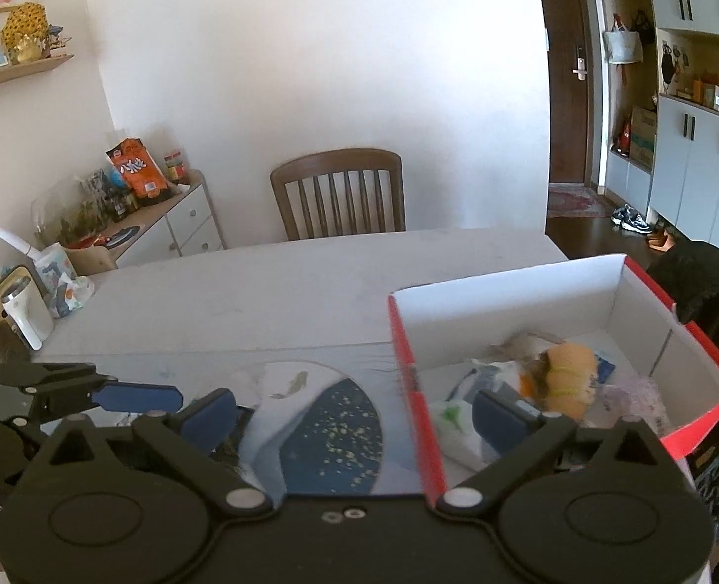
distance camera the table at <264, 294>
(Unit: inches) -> About 21.5 in
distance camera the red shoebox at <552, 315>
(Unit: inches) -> About 14.1 in
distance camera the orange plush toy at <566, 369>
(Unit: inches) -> About 10.5 in
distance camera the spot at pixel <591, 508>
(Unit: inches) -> About 1.8 in
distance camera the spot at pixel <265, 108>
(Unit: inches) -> About 41.5 in
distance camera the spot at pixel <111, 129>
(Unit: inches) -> About 41.0 in
